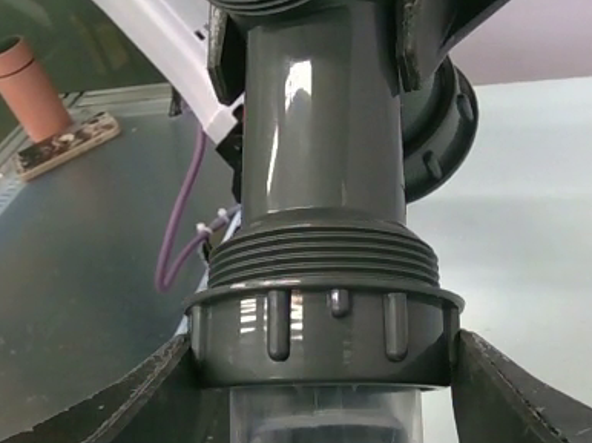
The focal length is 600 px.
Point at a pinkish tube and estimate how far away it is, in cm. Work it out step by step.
Location: (9, 63)
Edges: (7, 101), (47, 76)
Size in pixels = sqrt((47 - 7)**2 + (101 - 76)**2) = 47 px
Actual size ~ 6.5 cm
Depth = focal length * actual size / size in pixels = 600 * 6.5 / 47 = 83.0 cm
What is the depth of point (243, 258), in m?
0.136
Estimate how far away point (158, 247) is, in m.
0.640
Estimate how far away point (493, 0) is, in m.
0.208
